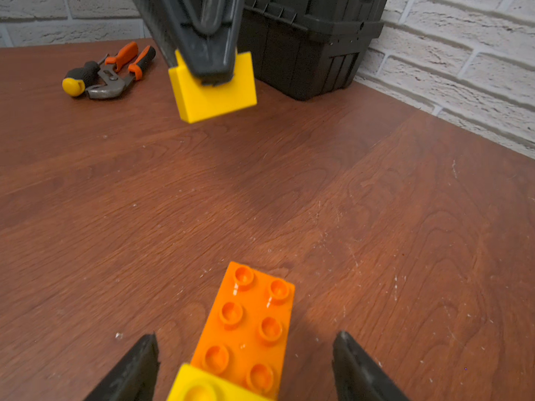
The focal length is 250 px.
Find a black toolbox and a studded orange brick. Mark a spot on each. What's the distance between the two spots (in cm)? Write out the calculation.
Black toolbox: pixel (309, 29), depth: about 36.6 cm
Studded orange brick: pixel (240, 351), depth: about 8.0 cm
Offset in the image plane: about 29.9 cm
Depth offset = 36.6 - 8.0 = 28.6 cm
Total distance = sqrt(offset in the image plane^2 + depth offset^2) = sqrt(29.9^2 + 28.6^2) = 41.4 cm
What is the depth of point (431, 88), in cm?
48.1
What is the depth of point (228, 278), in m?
0.097
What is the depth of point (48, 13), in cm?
47.7
